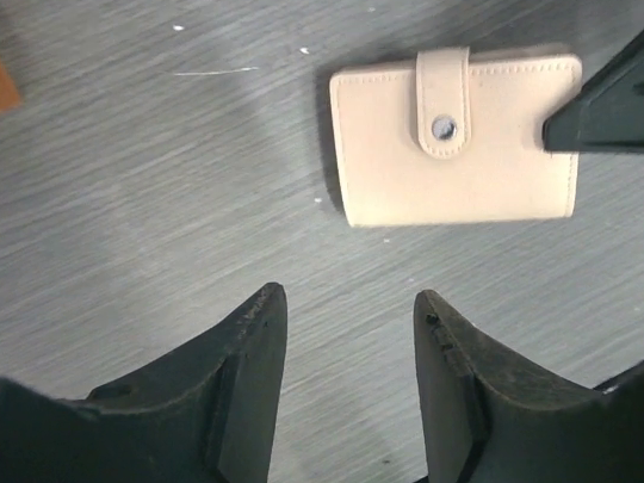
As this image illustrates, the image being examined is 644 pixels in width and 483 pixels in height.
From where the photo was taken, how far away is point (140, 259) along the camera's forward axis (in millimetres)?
259

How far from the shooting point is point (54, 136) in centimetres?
23.1

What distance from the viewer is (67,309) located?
26.1 cm

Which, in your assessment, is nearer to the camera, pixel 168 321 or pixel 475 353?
pixel 475 353

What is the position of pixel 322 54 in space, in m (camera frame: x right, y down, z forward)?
(0.001, -0.087, 0.240)

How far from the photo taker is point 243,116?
24.3 centimetres

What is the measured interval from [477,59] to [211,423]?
0.181 meters

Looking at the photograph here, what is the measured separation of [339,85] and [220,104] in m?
0.057

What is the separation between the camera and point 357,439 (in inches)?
12.96

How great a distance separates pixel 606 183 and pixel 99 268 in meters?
0.285

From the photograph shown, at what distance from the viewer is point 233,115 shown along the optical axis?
0.242 meters

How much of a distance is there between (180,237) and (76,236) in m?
0.047

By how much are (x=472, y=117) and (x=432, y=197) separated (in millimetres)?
40

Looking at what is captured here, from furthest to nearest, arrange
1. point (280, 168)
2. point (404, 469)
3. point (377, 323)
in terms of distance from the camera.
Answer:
1. point (404, 469)
2. point (377, 323)
3. point (280, 168)

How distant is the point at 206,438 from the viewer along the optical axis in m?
0.067

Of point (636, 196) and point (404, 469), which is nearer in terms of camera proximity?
point (636, 196)

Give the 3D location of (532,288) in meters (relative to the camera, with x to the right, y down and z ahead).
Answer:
(0.131, 0.029, 0.313)

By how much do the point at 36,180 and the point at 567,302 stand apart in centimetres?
30.6

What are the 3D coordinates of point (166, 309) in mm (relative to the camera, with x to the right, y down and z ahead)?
(-79, 35, 271)

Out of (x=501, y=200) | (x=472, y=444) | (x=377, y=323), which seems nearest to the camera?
(x=472, y=444)

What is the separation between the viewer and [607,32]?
0.861 ft

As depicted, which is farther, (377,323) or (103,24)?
(377,323)

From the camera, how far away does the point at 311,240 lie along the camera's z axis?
27.3cm
